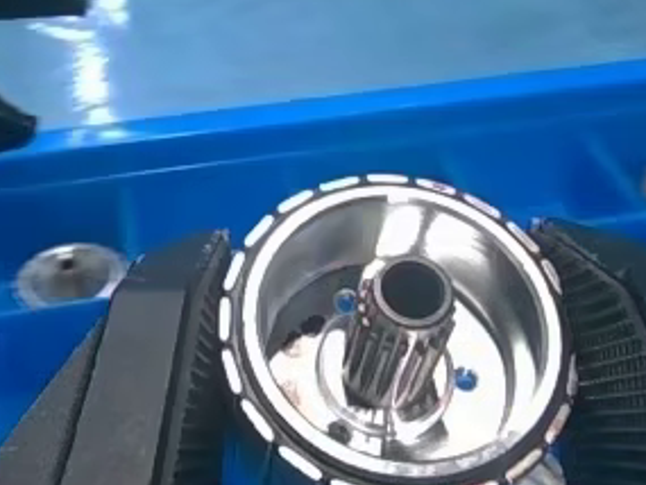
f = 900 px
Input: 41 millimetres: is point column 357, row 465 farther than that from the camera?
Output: Yep
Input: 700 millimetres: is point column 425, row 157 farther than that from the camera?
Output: Nope
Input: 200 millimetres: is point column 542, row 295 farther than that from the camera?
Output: Nope
